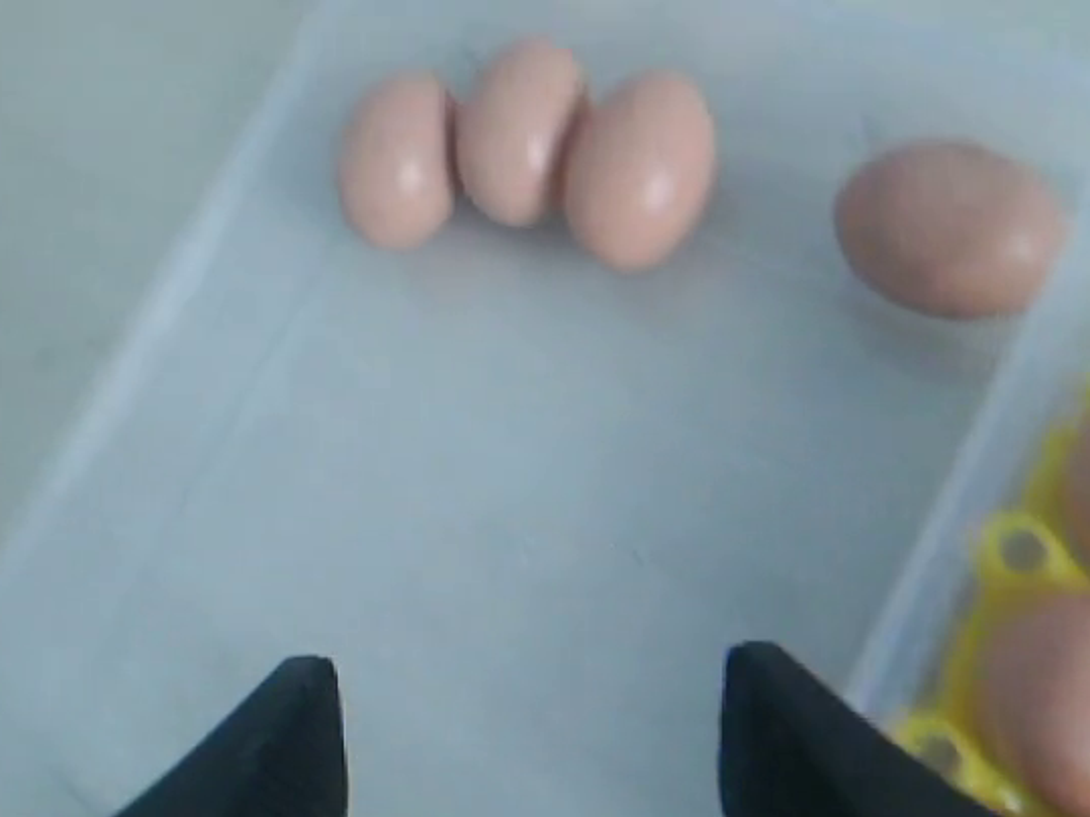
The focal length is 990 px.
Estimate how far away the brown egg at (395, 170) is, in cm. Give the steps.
Real size ≈ 5.8 cm
Edge pixels: (393, 78), (397, 248)
Apparent size = √((397 − 393)² + (248 − 78)²) = 170 px
Depth = focal length × real size / apparent size = 990 × 5.8 / 170 = 33.8 cm
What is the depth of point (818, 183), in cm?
31.8
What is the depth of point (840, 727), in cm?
9.4
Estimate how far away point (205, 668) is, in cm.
34.5
